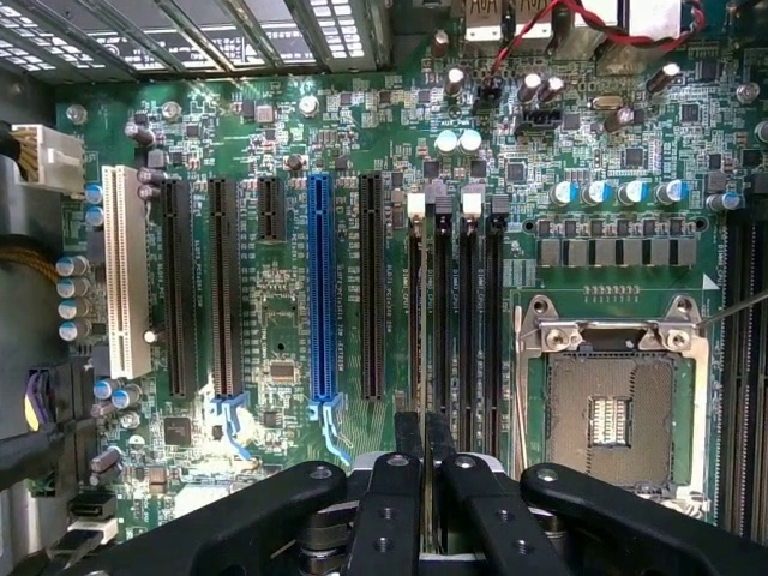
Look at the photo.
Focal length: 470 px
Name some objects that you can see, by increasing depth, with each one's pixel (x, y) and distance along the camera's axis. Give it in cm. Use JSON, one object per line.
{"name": "red cable", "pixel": [595, 19], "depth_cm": 15.4}
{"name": "white plastic connector", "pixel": [472, 202], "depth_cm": 17.1}
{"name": "white plastic connector", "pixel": [415, 202], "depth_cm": 17.4}
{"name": "white plastic connector", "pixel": [58, 160], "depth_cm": 18.0}
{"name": "green motherboard", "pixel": [365, 249], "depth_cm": 18.2}
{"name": "white plastic connector", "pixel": [125, 228], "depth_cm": 18.3}
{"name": "white plastic connector", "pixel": [108, 528], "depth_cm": 20.2}

